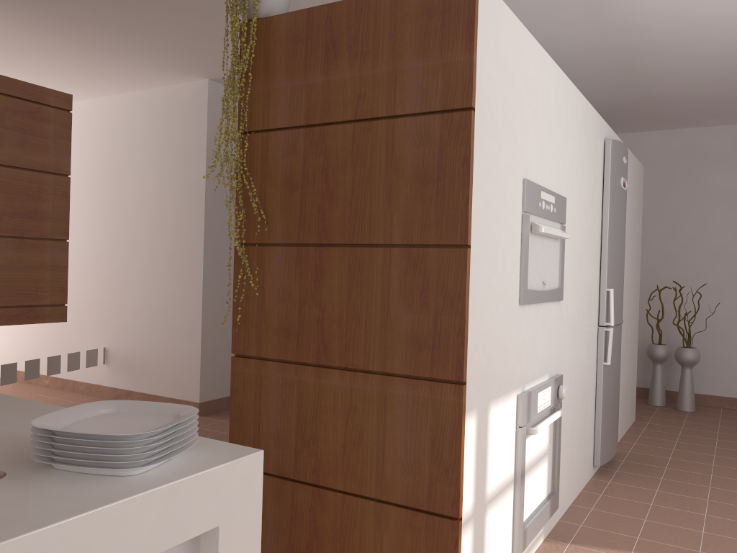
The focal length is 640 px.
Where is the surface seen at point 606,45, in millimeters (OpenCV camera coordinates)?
(1411, -1372, 3785)

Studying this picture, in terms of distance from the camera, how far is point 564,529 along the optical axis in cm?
282

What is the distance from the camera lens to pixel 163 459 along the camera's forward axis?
39.4 inches

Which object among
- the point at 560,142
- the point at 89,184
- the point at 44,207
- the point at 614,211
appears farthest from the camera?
the point at 89,184

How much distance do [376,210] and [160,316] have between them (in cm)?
341

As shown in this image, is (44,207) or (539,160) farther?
(44,207)

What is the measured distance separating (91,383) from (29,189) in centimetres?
264

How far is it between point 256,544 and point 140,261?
431 centimetres

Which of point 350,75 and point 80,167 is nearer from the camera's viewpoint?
point 350,75

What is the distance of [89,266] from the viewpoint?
17.7 ft

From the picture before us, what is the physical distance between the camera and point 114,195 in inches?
206

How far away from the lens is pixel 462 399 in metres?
1.86

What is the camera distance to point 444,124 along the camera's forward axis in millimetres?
1897

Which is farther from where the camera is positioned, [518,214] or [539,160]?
[539,160]

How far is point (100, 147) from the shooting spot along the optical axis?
5.33m

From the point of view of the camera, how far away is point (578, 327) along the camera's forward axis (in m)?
3.16

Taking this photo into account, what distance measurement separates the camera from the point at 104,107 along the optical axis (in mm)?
5311

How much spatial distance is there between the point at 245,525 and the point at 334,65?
151 cm

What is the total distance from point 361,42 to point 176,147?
3191 millimetres

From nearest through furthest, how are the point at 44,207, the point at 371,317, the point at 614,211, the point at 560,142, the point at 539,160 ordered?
the point at 371,317 < the point at 539,160 < the point at 560,142 < the point at 44,207 < the point at 614,211

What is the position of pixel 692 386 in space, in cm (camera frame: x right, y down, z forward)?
(275, 93, 543)

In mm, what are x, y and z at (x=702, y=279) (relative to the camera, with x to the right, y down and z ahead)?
(2998, 23, 5737)

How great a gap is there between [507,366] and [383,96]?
100 cm
